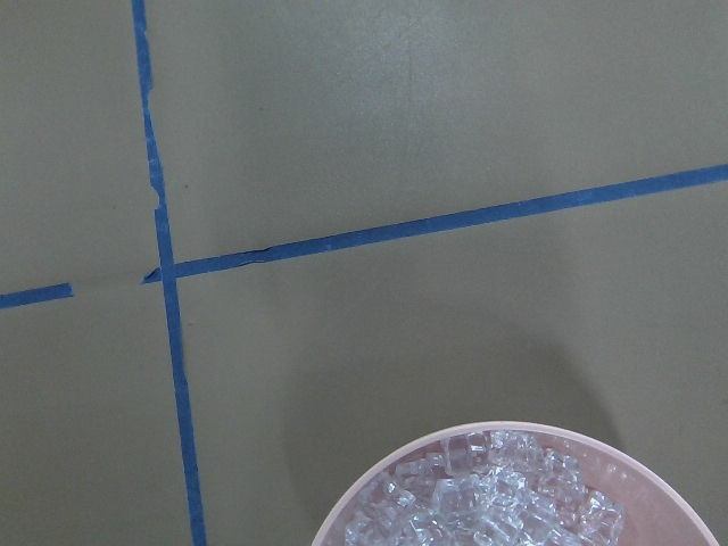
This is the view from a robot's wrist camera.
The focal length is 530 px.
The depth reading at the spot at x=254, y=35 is 37.3 centimeters.
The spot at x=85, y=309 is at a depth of 37.0 centimeters.
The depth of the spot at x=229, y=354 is 35.6 centimeters.
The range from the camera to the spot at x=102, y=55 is 38.5 centimeters.
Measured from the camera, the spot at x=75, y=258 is 37.3 centimeters away.
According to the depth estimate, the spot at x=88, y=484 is 35.9 centimeters from the camera.
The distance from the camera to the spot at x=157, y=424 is 35.7 centimeters.
